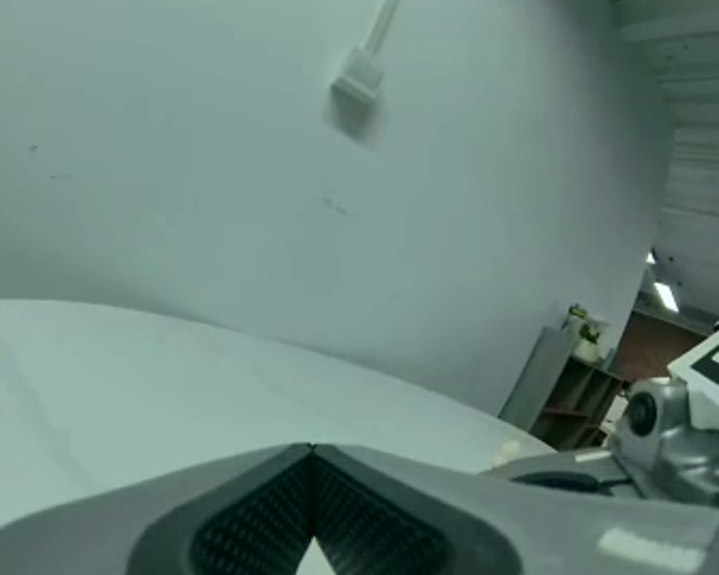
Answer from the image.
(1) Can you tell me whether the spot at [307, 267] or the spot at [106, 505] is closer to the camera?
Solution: spot at [106, 505]
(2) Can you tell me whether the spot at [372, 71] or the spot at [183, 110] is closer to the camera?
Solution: spot at [183, 110]
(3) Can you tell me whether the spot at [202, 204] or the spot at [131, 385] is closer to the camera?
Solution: spot at [131, 385]
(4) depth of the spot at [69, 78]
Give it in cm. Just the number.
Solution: 35.2
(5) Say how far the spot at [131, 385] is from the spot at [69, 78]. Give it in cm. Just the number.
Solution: 52.3
